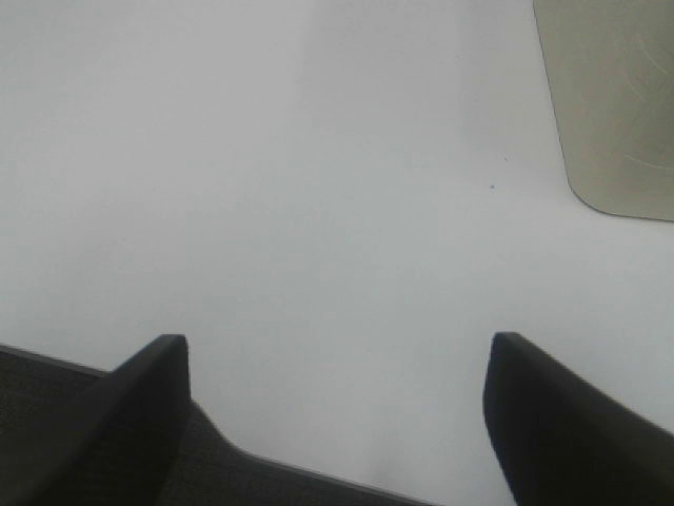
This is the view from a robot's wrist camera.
[request] tcp to the beige box @ column 616, row 105 along the approach axis, how far
No need to be exact. Spell it out.
[reply] Twenty-six centimetres.
[request] Horizontally speaking, is the beige box @ column 616, row 105 right of the tool tip? (yes/no)
[reply] Yes.
